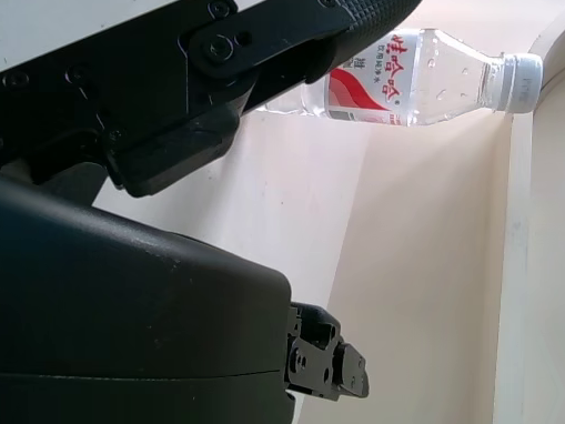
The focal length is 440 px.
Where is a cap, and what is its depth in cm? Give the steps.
Pixel: (522, 69)
Edges: (516, 112), (525, 53)
Size in pixels = sqrt((525 - 516)**2 + (112 - 53)**2) = 60 px
Actual size ~ 3.3 cm
Depth = focal length * actual size / size in pixels = 440 * 3.3 / 60 = 24.2 cm
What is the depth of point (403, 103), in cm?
25.0
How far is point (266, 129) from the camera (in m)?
0.372
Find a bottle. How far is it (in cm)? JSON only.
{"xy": [415, 79], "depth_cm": 24.5}
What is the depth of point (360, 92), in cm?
25.6
